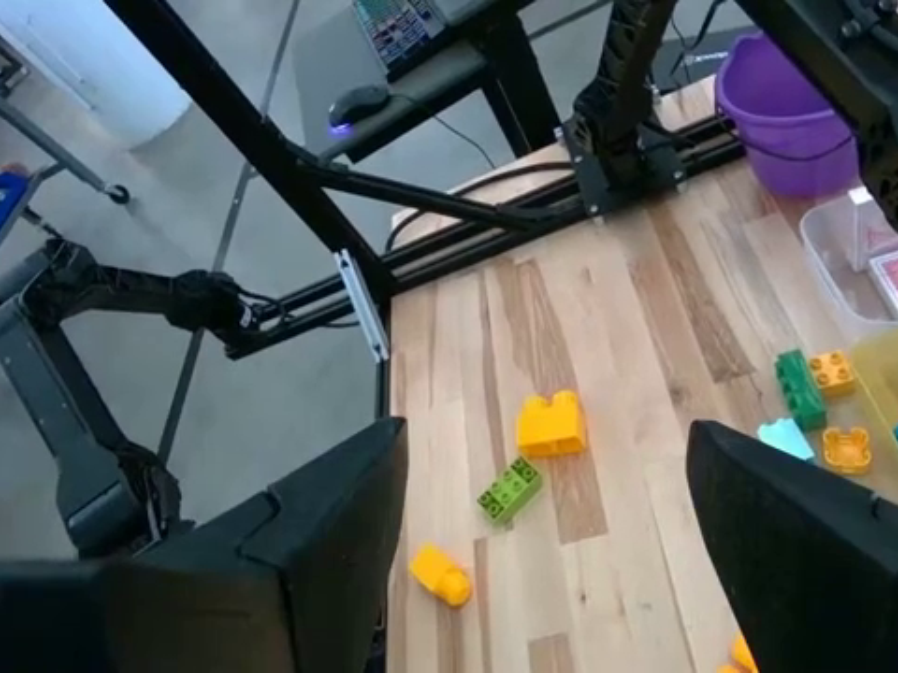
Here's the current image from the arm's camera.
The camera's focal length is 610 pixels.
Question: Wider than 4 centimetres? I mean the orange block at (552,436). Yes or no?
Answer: Yes.

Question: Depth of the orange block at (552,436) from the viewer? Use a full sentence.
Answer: The orange block at (552,436) is at a depth of 59.4 centimetres.

